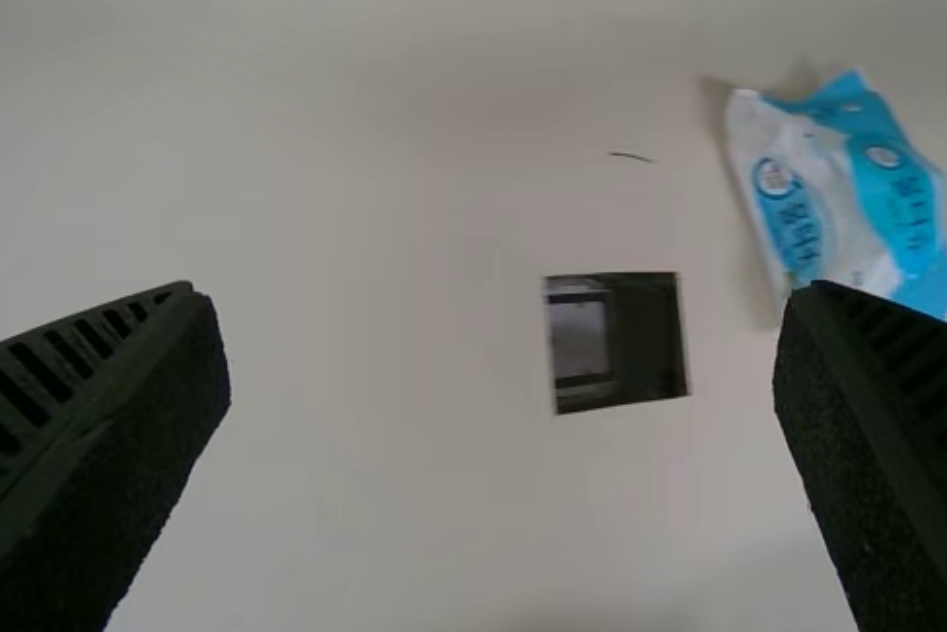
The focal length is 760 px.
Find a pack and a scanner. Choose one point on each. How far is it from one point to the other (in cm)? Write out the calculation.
Pack: at (841, 197), depth ≈ 35.2 cm
Scanner: at (617, 343), depth ≈ 35.2 cm
Offset across the image ≈ 12.4 cm
Depth offset = 35.2 - 35.2 = 0.0 cm
Total distance = √(offset across the image² + depth offset²) = √(12.4² + 0.0²) = 12.4 cm
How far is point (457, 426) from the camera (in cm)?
31.4
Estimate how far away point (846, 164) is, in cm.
35.2
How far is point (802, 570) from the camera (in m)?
0.37
